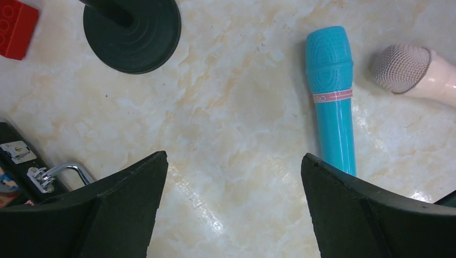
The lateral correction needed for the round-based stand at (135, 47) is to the left.
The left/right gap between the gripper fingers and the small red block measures 23.8 centimeters to the left.
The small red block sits 25.7 centimeters from the camera.
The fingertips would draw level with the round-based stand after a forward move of 15.2 centimeters.
